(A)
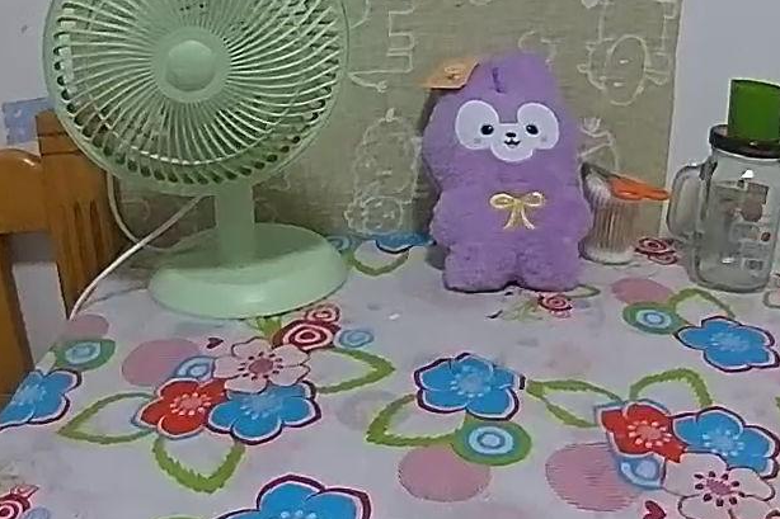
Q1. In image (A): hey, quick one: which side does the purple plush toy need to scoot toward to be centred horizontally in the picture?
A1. Left.

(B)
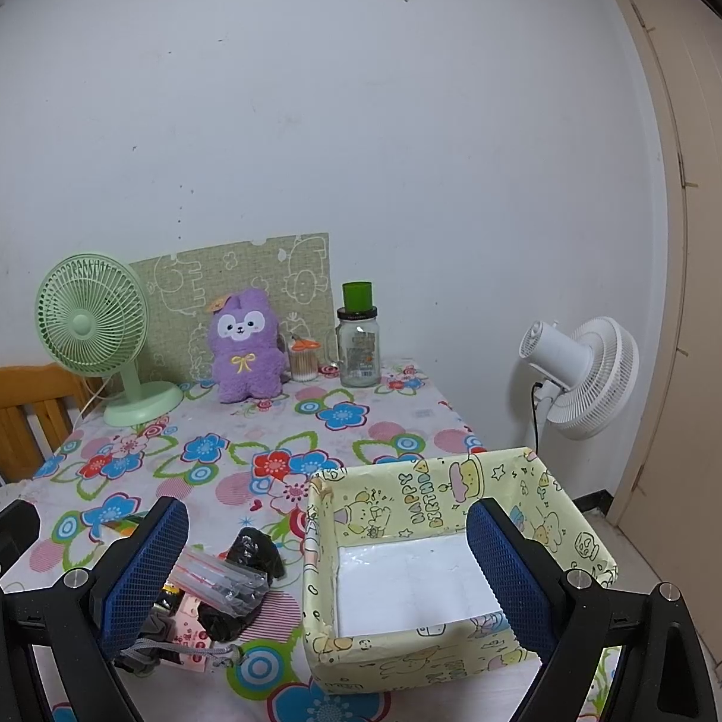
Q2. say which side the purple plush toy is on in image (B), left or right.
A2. Left.

